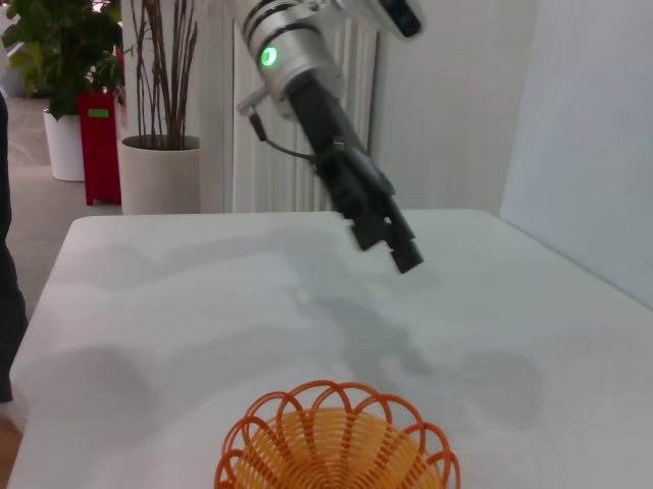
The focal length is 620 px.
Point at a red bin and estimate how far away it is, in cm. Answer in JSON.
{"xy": [100, 143], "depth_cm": 317.3}
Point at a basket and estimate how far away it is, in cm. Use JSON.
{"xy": [337, 443], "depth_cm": 37.8}
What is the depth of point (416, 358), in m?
0.542
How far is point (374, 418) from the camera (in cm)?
38.3
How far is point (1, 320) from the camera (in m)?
1.522
